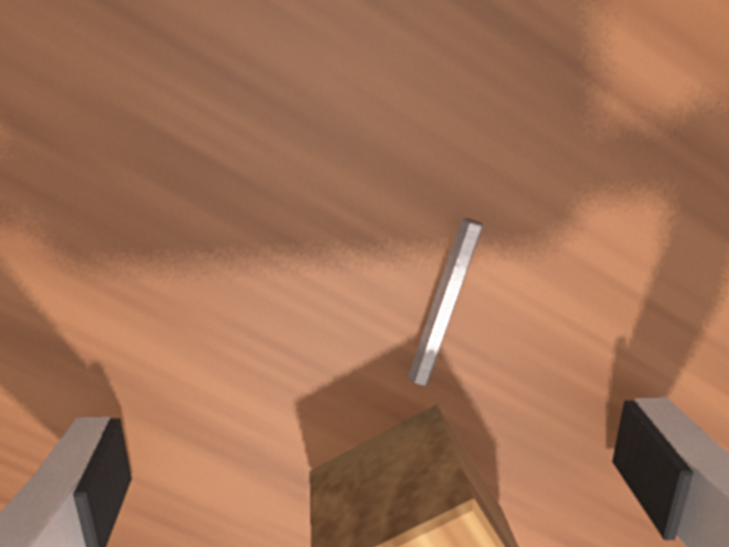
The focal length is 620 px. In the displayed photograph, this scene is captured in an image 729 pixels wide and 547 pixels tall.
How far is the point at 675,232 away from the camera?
12.1 centimetres

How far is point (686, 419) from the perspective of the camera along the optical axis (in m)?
0.12

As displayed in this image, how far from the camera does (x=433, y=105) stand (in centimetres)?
10.9

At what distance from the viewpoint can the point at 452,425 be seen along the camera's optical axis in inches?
5.16

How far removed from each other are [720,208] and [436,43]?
6.2 centimetres

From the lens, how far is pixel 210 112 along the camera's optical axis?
10.5cm

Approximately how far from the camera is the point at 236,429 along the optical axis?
0.416 ft

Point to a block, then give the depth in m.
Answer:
[416, 538], 0.101 m

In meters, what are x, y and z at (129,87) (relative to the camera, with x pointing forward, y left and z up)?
(0.102, 0.040, 0.031)

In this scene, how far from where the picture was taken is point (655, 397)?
0.13 meters

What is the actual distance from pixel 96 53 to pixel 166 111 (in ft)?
0.05

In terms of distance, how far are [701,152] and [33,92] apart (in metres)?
0.12

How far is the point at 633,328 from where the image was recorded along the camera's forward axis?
0.417 feet

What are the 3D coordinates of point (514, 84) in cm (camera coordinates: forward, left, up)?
(10.9, -2.6, 3.3)
